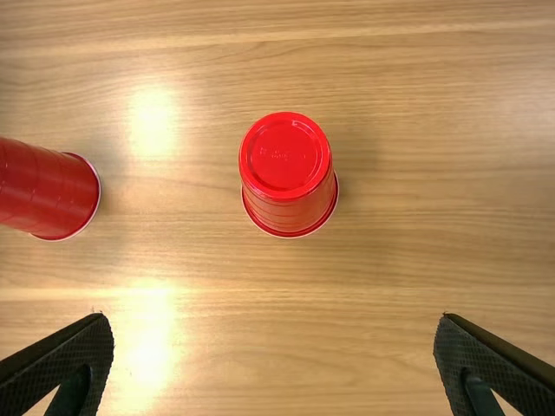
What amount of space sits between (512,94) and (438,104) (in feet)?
0.24

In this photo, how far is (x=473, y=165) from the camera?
32.8 cm

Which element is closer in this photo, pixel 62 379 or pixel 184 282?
pixel 62 379

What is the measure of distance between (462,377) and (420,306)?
25.3 centimetres

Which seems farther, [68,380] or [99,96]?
[99,96]

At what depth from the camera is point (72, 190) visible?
0.32 metres

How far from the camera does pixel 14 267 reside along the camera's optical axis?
0.35 meters

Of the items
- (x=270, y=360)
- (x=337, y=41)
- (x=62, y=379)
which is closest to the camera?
(x=62, y=379)

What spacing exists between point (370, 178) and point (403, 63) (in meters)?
0.13

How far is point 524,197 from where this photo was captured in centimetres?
32.0

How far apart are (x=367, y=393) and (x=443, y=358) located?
25.3 centimetres

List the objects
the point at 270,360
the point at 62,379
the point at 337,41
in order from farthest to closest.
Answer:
the point at 337,41, the point at 270,360, the point at 62,379

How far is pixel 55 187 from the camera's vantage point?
304mm

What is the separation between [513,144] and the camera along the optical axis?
328mm

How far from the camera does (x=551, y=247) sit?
0.31 m

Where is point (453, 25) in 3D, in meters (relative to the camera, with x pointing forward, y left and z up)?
(0.352, -0.191, 0.195)

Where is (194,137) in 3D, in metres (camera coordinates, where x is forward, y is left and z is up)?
(0.356, 0.082, 0.076)

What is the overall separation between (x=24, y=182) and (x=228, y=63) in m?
0.23

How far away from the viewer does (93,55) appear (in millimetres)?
382

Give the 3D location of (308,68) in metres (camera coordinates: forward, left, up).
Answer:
(0.358, -0.039, 0.151)

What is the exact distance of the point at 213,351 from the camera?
321mm

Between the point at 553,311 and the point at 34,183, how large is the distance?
0.47 metres

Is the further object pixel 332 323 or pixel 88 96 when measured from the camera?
pixel 88 96
